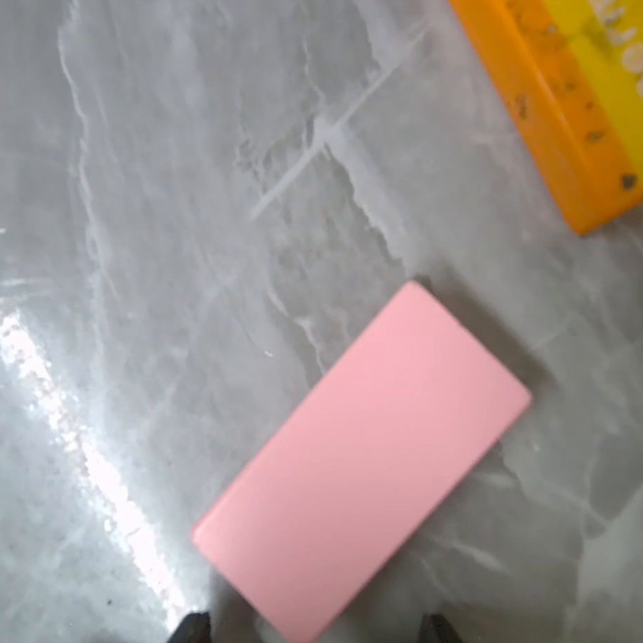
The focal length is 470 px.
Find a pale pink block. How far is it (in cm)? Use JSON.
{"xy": [415, 402], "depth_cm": 8.2}
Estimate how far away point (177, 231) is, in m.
0.100
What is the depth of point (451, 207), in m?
0.096
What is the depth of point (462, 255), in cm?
9.6
